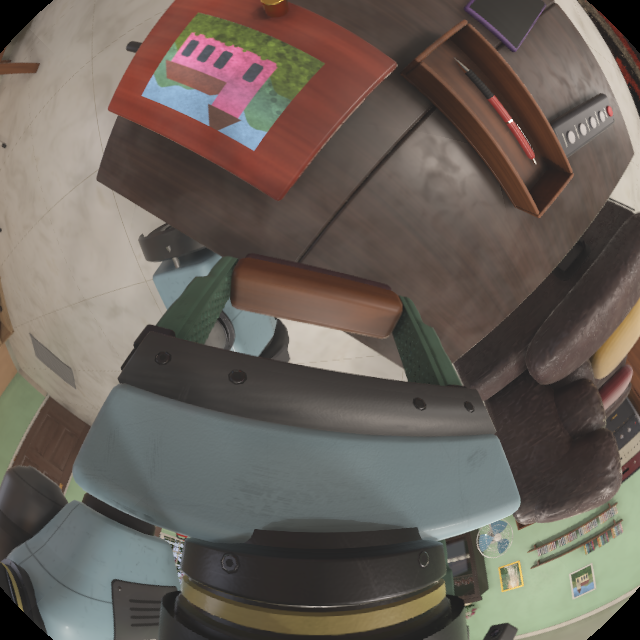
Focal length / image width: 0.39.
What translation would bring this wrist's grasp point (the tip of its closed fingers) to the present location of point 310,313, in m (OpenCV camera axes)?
(-0.004, 0.015, -0.014)

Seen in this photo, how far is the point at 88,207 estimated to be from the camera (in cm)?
69.1

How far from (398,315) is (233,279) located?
0.308 ft

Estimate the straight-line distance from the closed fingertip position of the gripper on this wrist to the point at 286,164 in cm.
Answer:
8.0

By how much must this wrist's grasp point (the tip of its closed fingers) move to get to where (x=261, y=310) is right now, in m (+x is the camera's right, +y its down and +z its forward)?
(-0.031, 0.013, -0.015)

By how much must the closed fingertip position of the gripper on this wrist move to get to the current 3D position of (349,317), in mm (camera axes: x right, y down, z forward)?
(18, 17, -12)

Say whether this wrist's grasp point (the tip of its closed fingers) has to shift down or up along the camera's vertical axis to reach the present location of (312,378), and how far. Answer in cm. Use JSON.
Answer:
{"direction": "down", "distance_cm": 3.4}

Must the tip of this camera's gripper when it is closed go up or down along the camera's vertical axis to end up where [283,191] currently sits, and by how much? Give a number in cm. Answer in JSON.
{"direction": "up", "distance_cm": 6.0}

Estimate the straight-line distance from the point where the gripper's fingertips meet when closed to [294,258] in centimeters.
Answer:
11.6

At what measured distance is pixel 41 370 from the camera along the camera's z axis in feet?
4.845

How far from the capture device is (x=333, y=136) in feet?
0.599

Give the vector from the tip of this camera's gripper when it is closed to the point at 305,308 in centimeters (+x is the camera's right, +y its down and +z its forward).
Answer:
(-0.6, 1.2, -1.6)

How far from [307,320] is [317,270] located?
0.032 meters

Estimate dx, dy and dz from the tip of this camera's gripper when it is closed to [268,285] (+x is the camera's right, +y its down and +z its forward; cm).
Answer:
(-2.5, 0.1, -2.4)

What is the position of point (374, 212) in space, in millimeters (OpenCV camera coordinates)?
(53, -105, 225)

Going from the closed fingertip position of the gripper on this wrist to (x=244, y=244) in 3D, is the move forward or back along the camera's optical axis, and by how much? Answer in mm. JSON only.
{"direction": "forward", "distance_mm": 94}

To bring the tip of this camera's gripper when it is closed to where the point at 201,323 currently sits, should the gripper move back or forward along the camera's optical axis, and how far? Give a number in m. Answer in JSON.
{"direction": "back", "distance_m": 0.055}

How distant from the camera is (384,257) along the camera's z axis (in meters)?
0.253

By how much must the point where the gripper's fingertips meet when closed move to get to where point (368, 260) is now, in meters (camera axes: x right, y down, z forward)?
(0.052, -0.044, 0.104)

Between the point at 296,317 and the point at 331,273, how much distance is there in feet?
0.115
